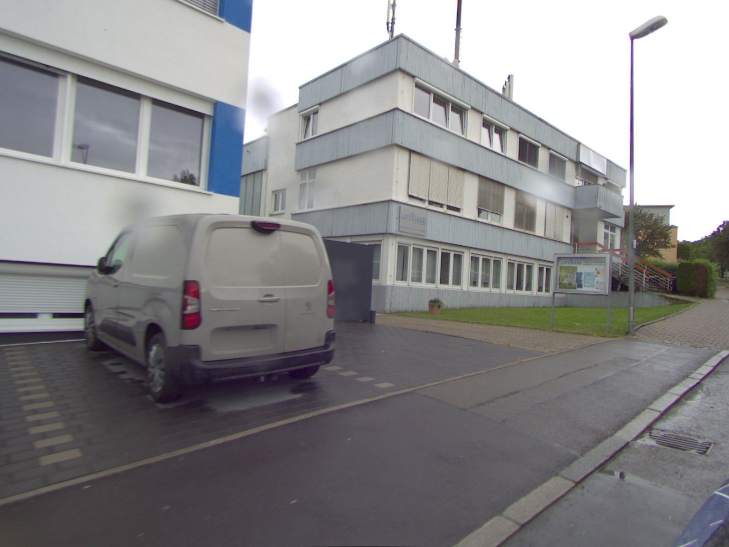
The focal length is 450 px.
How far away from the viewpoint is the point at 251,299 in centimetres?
423

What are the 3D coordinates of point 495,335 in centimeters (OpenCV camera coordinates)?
(280, 127, 967)

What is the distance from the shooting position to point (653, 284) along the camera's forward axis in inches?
961

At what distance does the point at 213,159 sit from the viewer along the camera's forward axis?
857 centimetres

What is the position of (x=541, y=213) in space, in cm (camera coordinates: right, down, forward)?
(950, -311, 2422)

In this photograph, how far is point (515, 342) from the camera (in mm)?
8720

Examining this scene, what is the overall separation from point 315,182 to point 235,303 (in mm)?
17155

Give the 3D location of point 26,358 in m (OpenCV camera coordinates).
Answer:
(-5.10, 1.23, 6.85)

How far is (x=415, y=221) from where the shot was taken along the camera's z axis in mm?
17405

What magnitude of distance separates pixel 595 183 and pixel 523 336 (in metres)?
20.1

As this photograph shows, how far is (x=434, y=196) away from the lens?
18.3m

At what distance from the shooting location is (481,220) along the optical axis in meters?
20.3

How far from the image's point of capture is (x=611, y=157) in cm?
2986

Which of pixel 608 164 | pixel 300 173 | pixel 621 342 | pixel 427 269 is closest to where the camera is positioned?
pixel 621 342

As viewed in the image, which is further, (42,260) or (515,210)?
(515,210)

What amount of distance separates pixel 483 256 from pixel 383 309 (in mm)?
6639

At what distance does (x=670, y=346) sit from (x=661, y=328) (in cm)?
253

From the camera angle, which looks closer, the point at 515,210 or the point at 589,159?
the point at 515,210

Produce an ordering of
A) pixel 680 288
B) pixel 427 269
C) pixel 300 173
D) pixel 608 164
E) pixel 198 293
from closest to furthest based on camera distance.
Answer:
1. pixel 198 293
2. pixel 427 269
3. pixel 300 173
4. pixel 680 288
5. pixel 608 164

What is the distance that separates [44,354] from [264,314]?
15.7ft

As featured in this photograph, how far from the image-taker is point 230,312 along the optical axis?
408cm

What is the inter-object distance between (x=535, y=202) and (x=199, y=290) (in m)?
22.7

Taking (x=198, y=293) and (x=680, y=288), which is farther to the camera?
(x=680, y=288)
